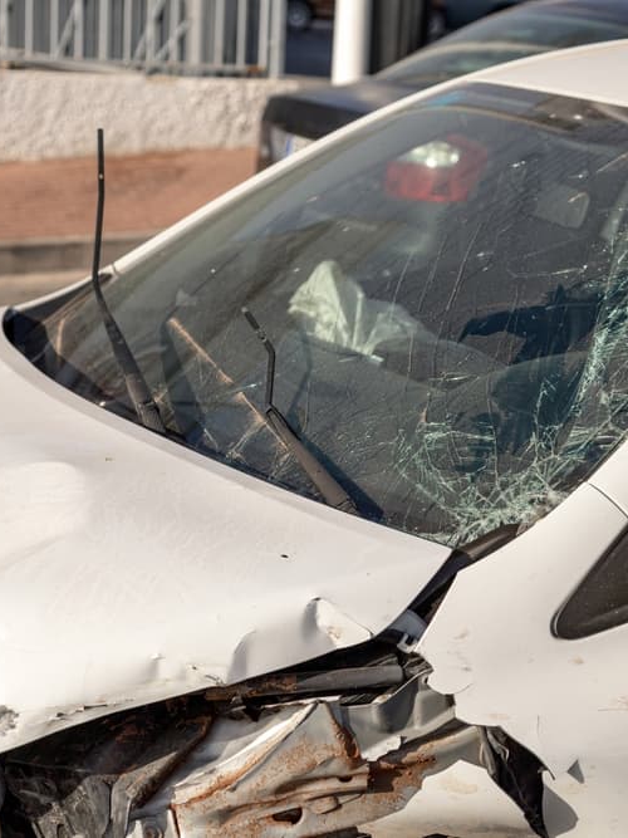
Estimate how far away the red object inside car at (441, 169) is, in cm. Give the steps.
Edge pixels: (386, 168), (485, 168)
Real size ≈ 19.3 cm
Apparent size = 485 - 386 = 99 px
Focal length ≈ 1450 px
Distance = focal length * real size / apparent size = 1450 * 19.3 / 99 = 282.7 cm
